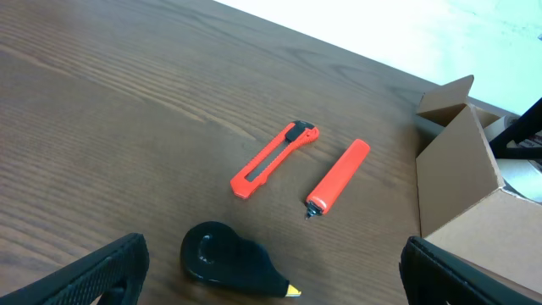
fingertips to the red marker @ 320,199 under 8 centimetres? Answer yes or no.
no
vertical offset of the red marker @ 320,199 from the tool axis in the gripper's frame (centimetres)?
7.7 down
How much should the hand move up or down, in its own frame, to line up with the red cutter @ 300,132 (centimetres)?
5.0 down
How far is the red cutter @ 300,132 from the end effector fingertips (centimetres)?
24.0
